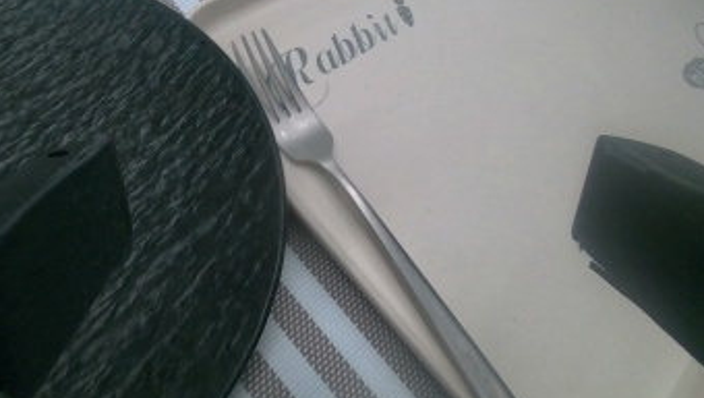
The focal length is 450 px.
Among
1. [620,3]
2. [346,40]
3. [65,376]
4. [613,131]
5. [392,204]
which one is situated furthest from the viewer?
[620,3]

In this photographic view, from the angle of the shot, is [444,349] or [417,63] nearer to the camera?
[444,349]

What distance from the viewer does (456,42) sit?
0.25 meters

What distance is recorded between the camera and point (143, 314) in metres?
0.14

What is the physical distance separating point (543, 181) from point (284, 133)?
5.01 inches

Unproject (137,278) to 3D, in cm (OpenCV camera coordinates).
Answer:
(-7.2, 2.7, 14.7)

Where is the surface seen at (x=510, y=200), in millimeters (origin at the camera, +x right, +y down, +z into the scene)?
(73, 0, 215)

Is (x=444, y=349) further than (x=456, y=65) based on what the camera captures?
No

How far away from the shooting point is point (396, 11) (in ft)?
0.80

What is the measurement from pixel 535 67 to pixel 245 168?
0.18m

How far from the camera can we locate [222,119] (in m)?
0.17

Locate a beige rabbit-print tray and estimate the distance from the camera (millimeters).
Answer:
[504,100], 239 millimeters

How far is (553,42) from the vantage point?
10.52 inches

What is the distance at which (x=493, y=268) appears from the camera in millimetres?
198

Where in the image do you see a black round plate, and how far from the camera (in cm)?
(38, 90), 16.4 cm

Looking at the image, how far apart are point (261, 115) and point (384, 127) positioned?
0.211 ft

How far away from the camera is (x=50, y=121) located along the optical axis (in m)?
0.16

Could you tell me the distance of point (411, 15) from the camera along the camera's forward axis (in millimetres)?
247

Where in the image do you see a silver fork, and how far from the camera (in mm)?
(394, 256), 183 mm

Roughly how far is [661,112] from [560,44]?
69mm
